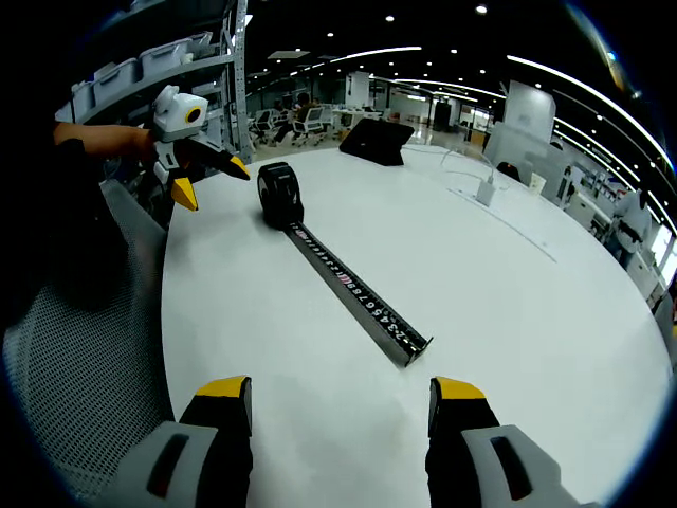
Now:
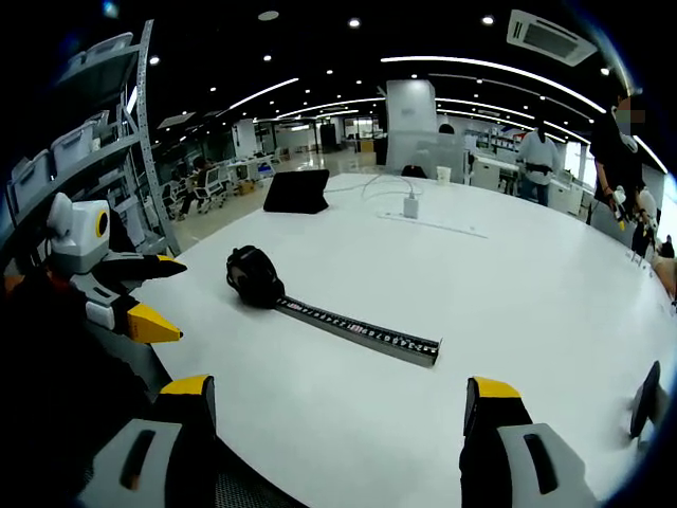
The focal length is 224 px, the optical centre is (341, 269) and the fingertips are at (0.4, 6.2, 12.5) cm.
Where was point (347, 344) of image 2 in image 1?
[327, 292]
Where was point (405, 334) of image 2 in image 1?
[393, 311]
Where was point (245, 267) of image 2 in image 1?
[269, 180]
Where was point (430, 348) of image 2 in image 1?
[412, 342]
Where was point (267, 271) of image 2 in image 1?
[286, 190]
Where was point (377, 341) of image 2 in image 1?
[358, 303]
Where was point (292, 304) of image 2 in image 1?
[301, 231]
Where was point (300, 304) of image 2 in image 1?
[309, 234]
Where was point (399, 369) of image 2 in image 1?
[367, 350]
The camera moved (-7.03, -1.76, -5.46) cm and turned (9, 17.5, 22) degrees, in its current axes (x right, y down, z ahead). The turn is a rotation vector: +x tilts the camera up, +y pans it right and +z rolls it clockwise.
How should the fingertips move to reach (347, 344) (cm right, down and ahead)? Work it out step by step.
Match in image 1: (327, 292)
Lens distortion: small
Corrected for the turn = (327, 292) rotated by (-9, -17.5, -22) degrees = (273, 348)
Shift in x = 273 − 347 = -74 px
Pixels from centre = 273 − 341 = -68 px
Depth = (focal length × move right − pixels from centre × move ahead) ÷ shift = (224 × (-7.03) − (-68) × (-5.46)) ÷ (-74) = (-1574.72 − 371.28) ÷ (-74) = -1946 ÷ (-74) = 26.3 cm
Right of the camera ≈ 0.8 cm
Down from the camera ≈ 9.1 cm
Offset = (right, down, depth) − fingertips = (0.8, 9.1, 26.3) − (0.4, 6.2, 12.5) = (0.4, 2.9, 13.8) cm
Would the fingertips close on that exact spot? no
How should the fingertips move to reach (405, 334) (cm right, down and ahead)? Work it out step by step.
Match in image 1: (393, 311)
Lens distortion: small
Corrected for the turn = (393, 311) rotated by (-9, -17.5, -22) degrees = (344, 336)
Shift in x = 344 − 405 = -61 px
Pixels from centre = 344 − 341 = 3 px
Depth = (focal length × move right − pixels from centre × move ahead) ÷ shift = (224 × (-7.03) − 3 × (-5.46)) ÷ (-61) = (-1574.72 − (-16.38)) ÷ (-61) = -1558.34 ÷ (-61) = 25.5 cm
Right of the camera ≈ 7.7 cm
Down from the camera ≈ 7.8 cm
Offset = (right, down, depth) − fingertips = (7.7, 7.8, 25.5) − (0.4, 6.2, 12.5) = (7.3, 1.6, 13.0) cm
Would the fingertips close on that exact spot? no
